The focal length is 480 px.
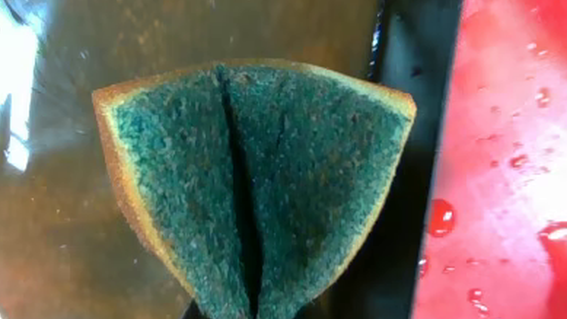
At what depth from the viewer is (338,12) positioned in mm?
152

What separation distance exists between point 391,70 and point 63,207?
0.358ft

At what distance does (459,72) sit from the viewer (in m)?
0.163

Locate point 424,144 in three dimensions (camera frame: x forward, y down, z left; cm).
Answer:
(12.6, -0.4, -3.7)

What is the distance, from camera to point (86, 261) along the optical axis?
145 mm

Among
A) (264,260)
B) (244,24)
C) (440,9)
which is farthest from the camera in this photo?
(244,24)

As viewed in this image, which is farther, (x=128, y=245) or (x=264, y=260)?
(x=128, y=245)

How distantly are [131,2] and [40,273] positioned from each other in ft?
0.288

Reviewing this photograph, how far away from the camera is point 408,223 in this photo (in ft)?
0.425

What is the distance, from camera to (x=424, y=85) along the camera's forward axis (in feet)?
0.424

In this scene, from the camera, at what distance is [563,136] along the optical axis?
173 mm

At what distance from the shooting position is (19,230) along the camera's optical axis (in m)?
0.141

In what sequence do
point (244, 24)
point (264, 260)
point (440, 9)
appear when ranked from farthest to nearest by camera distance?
point (244, 24) > point (440, 9) > point (264, 260)

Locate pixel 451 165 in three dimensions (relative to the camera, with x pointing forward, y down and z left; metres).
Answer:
(0.166, 0.002, -0.057)

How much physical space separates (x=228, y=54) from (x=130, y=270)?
0.074 m

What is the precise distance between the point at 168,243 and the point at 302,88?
3.5 centimetres

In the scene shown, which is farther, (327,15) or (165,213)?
(327,15)

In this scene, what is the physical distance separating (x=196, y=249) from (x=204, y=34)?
0.285ft

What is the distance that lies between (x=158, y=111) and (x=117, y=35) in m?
0.073

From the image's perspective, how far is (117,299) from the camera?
0.487 feet

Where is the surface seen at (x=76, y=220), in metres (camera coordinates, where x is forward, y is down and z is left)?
(0.143, 0.019, 0.064)

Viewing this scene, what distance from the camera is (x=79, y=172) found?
0.466 ft

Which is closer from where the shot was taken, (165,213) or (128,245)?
(165,213)
